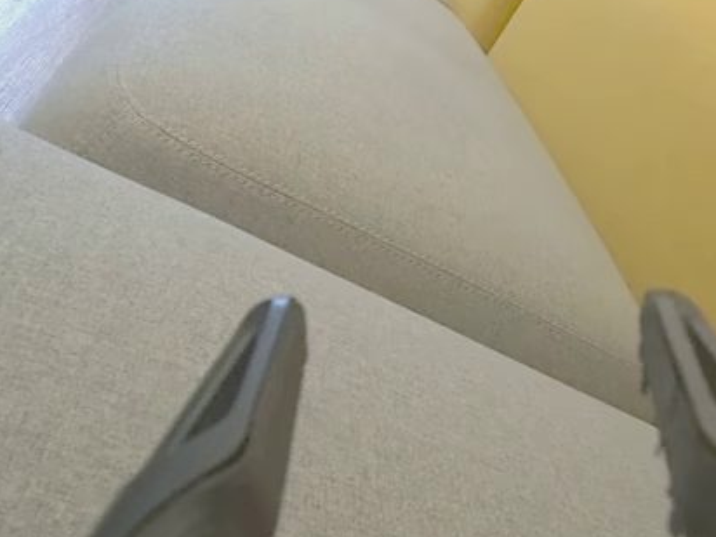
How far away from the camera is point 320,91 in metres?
0.72

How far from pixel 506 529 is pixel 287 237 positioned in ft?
1.05

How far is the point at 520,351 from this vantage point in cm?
68.5

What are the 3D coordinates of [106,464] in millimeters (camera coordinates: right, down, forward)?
(-74, 59, 267)

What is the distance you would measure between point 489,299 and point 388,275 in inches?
3.50

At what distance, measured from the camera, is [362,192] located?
648 millimetres

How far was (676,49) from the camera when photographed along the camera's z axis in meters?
1.06

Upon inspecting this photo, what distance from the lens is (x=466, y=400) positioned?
0.42 meters

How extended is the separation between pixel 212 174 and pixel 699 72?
673mm

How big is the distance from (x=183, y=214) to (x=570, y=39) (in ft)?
3.46

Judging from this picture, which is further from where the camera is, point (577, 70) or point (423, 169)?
point (577, 70)

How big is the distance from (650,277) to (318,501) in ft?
2.27

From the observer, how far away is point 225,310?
0.37m

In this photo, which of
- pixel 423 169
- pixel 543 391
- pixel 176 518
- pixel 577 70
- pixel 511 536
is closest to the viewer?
pixel 176 518

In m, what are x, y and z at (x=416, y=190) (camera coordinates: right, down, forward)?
(0.048, -0.063, 0.687)

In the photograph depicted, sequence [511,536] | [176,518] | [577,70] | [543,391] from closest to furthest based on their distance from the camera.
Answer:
[176,518]
[511,536]
[543,391]
[577,70]

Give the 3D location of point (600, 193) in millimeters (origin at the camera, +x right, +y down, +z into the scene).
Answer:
(311, -96, 1063)

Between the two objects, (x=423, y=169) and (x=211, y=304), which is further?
(x=423, y=169)

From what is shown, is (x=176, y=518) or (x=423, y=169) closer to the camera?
(x=176, y=518)

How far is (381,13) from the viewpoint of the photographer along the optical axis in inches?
44.20

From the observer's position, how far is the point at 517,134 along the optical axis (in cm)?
104.8

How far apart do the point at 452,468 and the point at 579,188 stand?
0.82 meters

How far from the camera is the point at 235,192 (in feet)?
1.97
